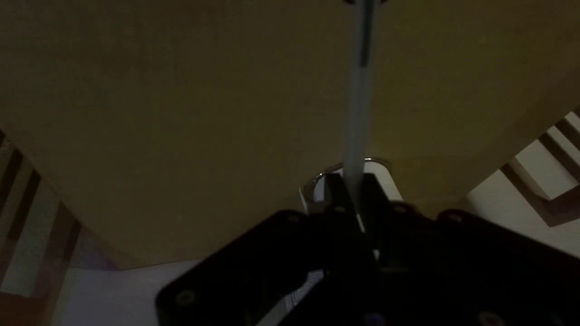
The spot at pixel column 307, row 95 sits 35 cm from the camera.
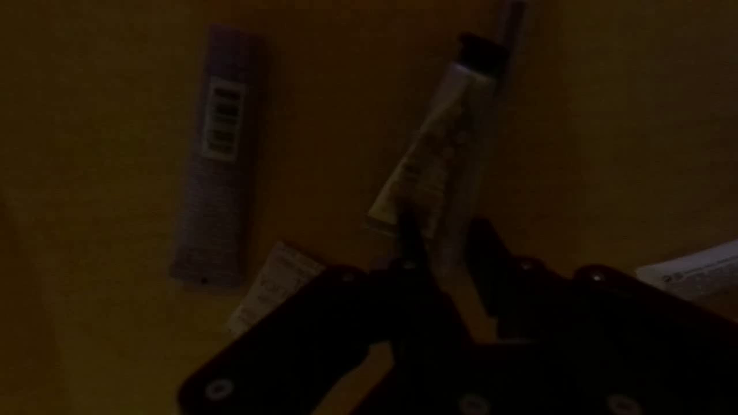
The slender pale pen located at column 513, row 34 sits 15 cm from the camera.
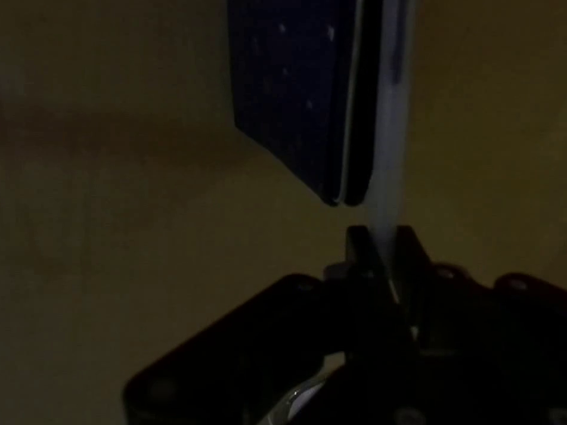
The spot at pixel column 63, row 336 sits 36 cm from the camera.
